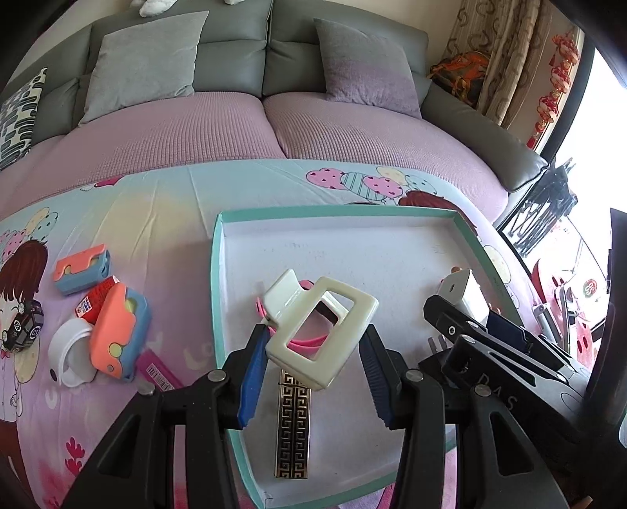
From the viewpoint of this photo, the table at (165, 204) is 231mm away.
Looking at point (468, 94) and the tray at (220, 251), the one further back is point (468, 94).
The camera is separated from point (352, 74) by 581mm.
Relative to the camera, point (414, 224) sits at a depth of 272mm.
Point (377, 211) lies at roughly 243mm from the camera.
